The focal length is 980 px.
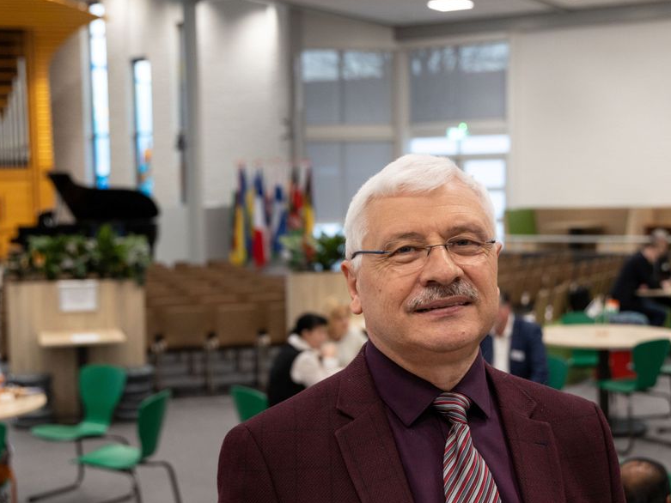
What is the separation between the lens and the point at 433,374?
1.37m

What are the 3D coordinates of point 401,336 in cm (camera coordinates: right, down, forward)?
(9, 12, 135)

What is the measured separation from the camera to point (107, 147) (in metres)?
19.3

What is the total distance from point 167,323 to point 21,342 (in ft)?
5.23

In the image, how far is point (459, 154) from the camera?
2203 centimetres

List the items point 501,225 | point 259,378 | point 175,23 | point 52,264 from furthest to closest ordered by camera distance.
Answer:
point 501,225
point 175,23
point 259,378
point 52,264

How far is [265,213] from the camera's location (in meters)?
18.6

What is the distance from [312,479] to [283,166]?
17.9 m

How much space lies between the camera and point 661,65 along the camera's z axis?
19605 mm

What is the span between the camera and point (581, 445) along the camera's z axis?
1.42 metres

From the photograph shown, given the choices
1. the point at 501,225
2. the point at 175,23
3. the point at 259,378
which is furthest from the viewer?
the point at 501,225

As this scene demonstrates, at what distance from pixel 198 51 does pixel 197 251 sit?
3.63 m

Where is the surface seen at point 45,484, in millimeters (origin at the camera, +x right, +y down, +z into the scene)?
(-2028, 1634, 6839)

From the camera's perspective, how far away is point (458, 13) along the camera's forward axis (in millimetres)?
20499

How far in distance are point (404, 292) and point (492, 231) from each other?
0.17 m

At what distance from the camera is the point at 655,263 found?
37.9 ft

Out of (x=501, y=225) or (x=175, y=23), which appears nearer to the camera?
(x=175, y=23)

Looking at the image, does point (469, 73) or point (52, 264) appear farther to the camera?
point (469, 73)

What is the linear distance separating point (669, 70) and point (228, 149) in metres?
8.82

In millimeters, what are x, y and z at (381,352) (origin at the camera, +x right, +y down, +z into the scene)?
(65, 145, 1410)

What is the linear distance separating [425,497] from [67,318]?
7926 millimetres

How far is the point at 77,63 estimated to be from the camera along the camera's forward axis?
19.7 m

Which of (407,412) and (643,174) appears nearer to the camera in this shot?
(407,412)
